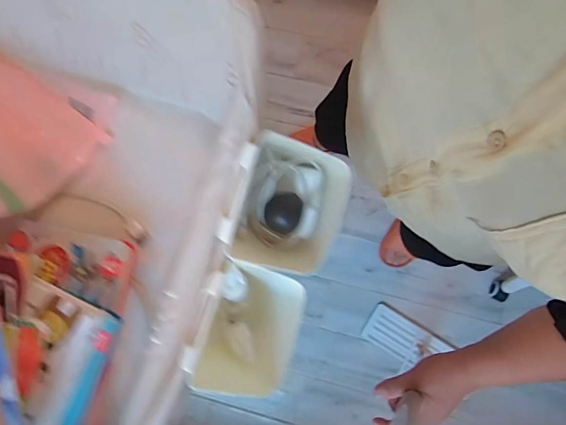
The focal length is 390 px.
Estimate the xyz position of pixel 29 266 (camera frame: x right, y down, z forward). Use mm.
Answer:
(-219, 47, 338)

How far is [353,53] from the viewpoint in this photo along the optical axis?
1.294 metres

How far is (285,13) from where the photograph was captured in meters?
1.343

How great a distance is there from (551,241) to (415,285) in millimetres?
1062

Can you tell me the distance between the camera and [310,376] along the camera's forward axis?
4.035ft

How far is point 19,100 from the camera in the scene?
1.374 feet

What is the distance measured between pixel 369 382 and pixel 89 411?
1034 millimetres

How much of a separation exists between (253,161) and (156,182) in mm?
132

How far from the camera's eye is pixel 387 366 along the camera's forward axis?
1216mm

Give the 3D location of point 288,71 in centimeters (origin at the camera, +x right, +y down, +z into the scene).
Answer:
(2.0, -47.4, 131.6)

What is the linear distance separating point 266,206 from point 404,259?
3.025 feet

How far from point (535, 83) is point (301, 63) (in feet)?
3.949

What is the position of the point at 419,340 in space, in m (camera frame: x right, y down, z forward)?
(0.411, 0.382, 1.176)

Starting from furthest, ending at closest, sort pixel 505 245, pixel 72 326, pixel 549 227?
pixel 72 326 → pixel 505 245 → pixel 549 227

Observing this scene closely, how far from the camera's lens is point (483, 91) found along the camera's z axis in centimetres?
22.2

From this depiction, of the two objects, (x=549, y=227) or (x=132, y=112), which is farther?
(x=132, y=112)

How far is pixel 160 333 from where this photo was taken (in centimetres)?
36.0

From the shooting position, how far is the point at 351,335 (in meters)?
1.230

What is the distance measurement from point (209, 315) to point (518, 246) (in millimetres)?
248

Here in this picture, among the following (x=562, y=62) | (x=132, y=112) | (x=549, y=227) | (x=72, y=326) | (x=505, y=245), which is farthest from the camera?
(x=132, y=112)

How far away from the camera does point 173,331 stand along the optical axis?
357 millimetres

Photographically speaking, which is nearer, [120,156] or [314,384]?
[120,156]

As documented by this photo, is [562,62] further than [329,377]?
No
